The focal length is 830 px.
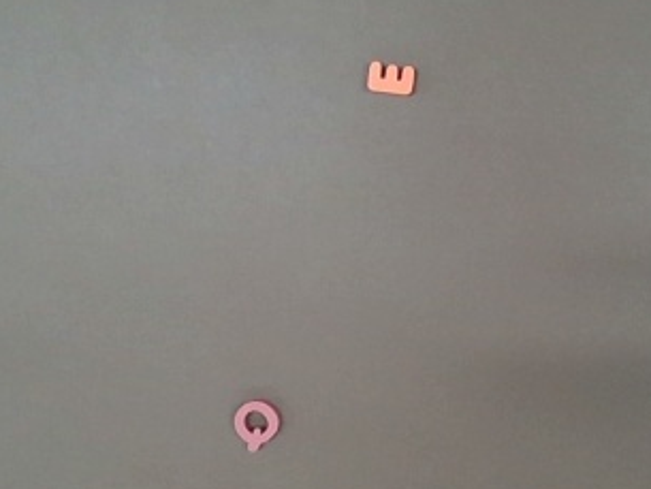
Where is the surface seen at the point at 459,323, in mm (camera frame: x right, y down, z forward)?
(99, 58, 601)

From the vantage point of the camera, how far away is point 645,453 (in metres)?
0.593

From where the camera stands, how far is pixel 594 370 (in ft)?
1.944

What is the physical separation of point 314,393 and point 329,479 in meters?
0.067

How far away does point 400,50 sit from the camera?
0.588 m

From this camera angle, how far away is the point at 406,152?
594mm

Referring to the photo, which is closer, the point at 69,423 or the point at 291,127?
the point at 291,127

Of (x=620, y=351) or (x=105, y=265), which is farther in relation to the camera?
(x=105, y=265)

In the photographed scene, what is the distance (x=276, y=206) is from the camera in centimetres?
60.9

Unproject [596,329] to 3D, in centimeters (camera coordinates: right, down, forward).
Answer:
(19.8, 6.2, 59.0)

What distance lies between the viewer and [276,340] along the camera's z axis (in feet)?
2.030

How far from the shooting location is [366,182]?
60.0cm

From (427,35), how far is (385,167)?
9.8 centimetres

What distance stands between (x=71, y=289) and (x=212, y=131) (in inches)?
6.27

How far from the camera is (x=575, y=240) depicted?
586 mm

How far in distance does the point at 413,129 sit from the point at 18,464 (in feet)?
1.294

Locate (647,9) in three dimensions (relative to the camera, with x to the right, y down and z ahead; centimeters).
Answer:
(22.7, -16.5, 56.5)

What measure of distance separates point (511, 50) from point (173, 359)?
335 millimetres

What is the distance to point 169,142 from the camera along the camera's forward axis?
2.015 ft

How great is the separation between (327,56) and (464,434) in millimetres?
294

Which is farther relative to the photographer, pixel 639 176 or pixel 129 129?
pixel 129 129
